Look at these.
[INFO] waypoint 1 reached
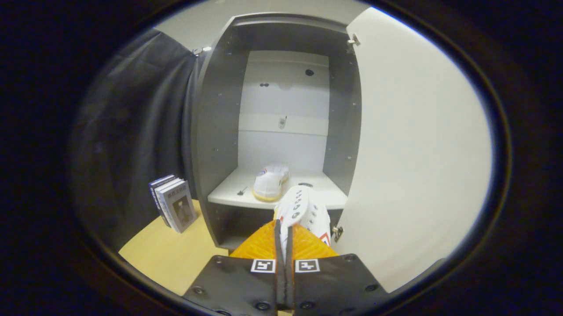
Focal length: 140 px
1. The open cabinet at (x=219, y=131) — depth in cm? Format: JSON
{"value_cm": 34.8}
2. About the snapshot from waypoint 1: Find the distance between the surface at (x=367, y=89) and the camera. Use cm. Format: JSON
{"value_cm": 23.7}
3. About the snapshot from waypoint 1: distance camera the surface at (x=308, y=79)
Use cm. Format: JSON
{"value_cm": 48.3}
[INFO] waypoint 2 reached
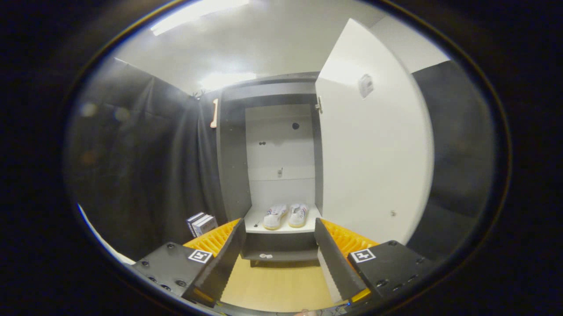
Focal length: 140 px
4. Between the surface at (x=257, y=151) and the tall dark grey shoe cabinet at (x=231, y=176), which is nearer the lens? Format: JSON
{"value": "tall dark grey shoe cabinet at (x=231, y=176)"}
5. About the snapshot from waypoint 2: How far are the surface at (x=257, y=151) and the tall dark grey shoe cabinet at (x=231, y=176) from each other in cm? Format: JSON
{"value_cm": 25.9}
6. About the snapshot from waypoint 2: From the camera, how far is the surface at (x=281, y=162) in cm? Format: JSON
{"value_cm": 73.6}
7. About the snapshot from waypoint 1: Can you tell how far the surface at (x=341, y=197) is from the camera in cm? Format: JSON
{"value_cm": 34.2}
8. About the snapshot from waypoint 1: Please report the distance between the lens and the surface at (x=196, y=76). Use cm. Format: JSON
{"value_cm": 59.6}
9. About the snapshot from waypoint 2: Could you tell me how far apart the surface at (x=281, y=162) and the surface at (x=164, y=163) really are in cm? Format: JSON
{"value_cm": 75.4}
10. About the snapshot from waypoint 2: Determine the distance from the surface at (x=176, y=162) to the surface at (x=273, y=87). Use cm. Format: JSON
{"value_cm": 82.0}
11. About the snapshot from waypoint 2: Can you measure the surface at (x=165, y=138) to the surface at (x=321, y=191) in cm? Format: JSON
{"value_cm": 100.6}
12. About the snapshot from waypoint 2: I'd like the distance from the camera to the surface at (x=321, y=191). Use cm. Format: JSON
{"value_cm": 58.4}
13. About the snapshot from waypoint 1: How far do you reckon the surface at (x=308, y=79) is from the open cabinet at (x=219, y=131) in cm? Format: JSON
{"value_cm": 41.9}
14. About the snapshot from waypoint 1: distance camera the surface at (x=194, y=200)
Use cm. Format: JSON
{"value_cm": 71.1}
